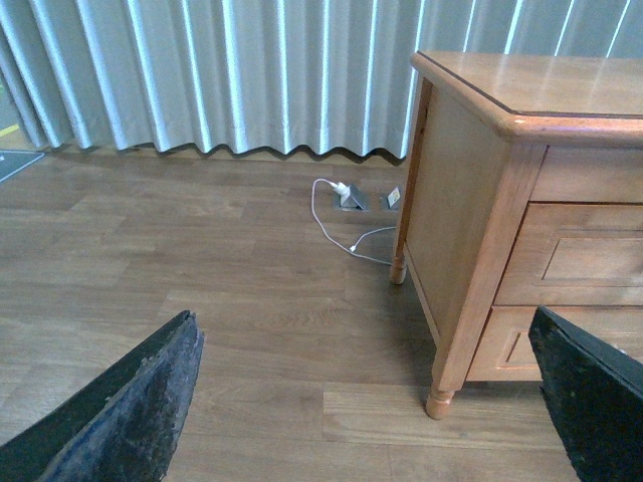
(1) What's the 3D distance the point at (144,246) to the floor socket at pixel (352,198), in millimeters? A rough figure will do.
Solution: 637
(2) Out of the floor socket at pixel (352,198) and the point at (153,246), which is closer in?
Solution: point at (153,246)
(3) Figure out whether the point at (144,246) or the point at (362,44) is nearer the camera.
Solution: point at (144,246)
